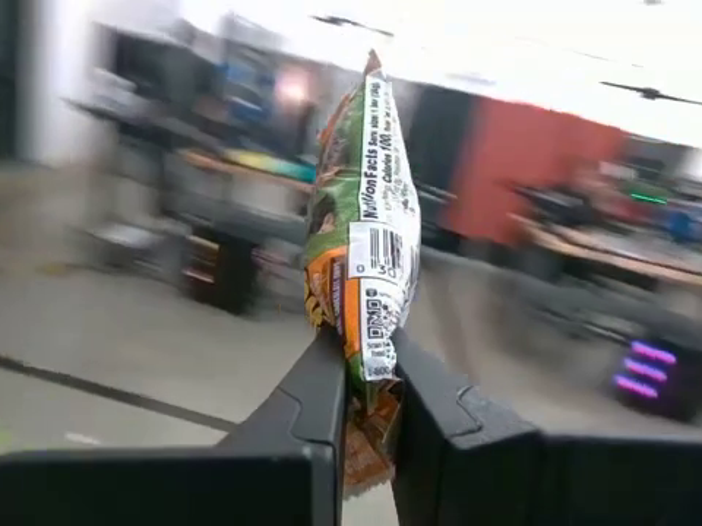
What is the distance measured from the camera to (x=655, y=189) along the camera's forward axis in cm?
316.6

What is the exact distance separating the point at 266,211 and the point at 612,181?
2235mm

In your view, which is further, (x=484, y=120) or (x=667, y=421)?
(x=484, y=120)

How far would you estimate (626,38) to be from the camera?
3.355 m

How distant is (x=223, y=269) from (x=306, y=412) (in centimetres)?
283.5

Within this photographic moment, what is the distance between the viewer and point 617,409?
274.3cm

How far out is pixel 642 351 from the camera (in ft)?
9.255

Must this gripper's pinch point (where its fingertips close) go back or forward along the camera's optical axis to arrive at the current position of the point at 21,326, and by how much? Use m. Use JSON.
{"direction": "forward", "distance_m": 2.042}

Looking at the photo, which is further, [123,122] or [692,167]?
[692,167]

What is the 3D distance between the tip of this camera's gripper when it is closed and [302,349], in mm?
2678

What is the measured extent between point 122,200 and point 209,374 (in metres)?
1.737

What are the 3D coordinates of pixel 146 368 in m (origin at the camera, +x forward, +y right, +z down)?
(2.129, -0.950, 0.493)

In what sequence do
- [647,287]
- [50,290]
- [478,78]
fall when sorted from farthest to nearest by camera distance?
[478,78], [647,287], [50,290]

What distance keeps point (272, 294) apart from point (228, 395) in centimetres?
110.2

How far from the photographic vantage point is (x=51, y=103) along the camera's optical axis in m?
4.066

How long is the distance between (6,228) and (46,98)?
154.5cm

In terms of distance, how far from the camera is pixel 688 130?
11.124 feet

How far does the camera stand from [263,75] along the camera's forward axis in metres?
2.821

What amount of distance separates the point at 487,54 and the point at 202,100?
206.9 cm

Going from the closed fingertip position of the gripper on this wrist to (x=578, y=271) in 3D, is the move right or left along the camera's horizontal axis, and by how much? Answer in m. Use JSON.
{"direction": "right", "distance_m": 1.448}

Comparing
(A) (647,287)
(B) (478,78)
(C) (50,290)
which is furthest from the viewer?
(B) (478,78)

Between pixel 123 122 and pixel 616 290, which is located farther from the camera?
pixel 616 290

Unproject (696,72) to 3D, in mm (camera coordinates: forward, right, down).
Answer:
(3329, 2291, -1271)

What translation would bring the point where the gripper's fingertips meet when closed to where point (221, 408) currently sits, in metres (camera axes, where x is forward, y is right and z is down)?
(1.915, -0.568, 0.616)

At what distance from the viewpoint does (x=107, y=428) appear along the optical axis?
5.637 feet

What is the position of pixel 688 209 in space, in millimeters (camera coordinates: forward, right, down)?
(3132, 2106, -335)

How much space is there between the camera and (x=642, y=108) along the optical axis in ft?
11.190
